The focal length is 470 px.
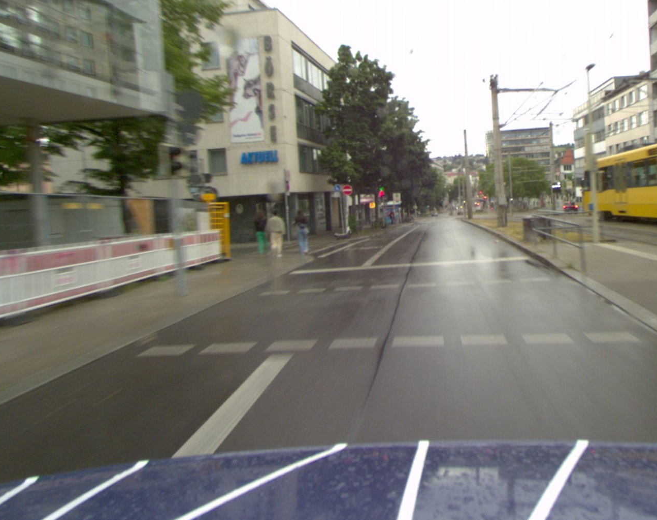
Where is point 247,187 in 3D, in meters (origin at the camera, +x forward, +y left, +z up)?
(28.87, 4.46, 4.32)

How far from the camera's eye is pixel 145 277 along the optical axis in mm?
11972

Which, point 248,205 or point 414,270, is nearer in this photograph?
point 414,270

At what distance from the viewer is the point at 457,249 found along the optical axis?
55.9 ft

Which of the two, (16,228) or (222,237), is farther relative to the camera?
(16,228)

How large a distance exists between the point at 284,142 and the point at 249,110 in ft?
9.08

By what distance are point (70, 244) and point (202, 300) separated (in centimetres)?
1368

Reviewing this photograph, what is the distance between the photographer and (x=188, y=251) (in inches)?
555

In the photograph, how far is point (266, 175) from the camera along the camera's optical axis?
28344 mm

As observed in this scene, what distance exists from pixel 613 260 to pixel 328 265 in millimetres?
8181

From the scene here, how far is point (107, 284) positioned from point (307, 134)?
22.9m

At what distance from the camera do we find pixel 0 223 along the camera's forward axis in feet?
65.8

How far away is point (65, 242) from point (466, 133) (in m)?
39.1

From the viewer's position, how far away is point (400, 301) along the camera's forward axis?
8.02 metres

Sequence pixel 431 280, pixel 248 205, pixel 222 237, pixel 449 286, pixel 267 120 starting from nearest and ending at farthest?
pixel 449 286, pixel 431 280, pixel 222 237, pixel 267 120, pixel 248 205

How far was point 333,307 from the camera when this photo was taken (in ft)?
26.6

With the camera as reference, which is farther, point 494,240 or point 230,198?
point 230,198

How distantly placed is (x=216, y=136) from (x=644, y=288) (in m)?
25.7

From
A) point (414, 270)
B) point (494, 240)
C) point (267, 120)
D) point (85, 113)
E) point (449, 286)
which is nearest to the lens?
point (449, 286)

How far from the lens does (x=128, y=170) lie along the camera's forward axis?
61.2 feet

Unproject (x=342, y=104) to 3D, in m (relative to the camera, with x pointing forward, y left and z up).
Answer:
(31.53, -1.13, 10.60)

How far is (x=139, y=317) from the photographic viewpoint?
866cm

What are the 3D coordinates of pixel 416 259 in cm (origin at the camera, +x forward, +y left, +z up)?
(1406, -276, 1)
